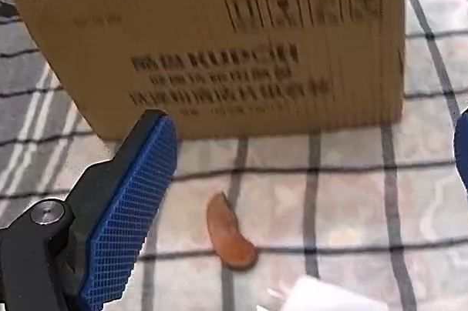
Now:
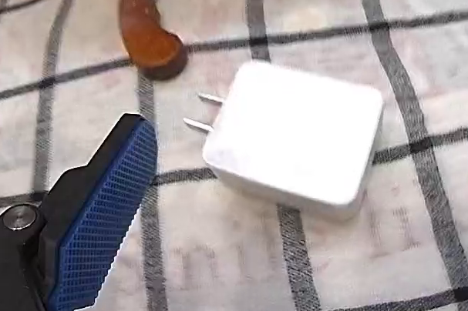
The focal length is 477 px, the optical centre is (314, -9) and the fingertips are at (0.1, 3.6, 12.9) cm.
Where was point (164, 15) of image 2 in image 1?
[241, 221]
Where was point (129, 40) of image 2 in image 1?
[214, 239]
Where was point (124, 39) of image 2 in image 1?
[210, 236]
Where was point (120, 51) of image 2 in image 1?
[207, 243]
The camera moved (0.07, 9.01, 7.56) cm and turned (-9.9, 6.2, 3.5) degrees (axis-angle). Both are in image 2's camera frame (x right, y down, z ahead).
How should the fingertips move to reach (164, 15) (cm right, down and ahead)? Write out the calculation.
Match in image 1: (241, 221)
Lens distortion: too large to triangulate
Depth by eye ≈ 21.8 cm
Right of the camera ≈ -7.1 cm
Down from the camera ≈ 1.2 cm
Offset = (right, down, depth) − fingertips = (-7.1, 1.2, 21.8) − (0.1, 3.6, 12.9) = (-7.2, -2.4, 8.9) cm
Between the fingers? no
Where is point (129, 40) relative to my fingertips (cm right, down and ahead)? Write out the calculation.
Match in image 1: (214, 239)
Lens distortion: too large to triangulate
Depth by eye ≈ 19.9 cm
Right of the camera ≈ -8.2 cm
Down from the camera ≈ 2.2 cm
Offset = (right, down, depth) − fingertips = (-8.2, 2.2, 19.9) − (0.1, 3.6, 12.9) = (-8.3, -1.4, 7.0) cm
Between the fingers? no
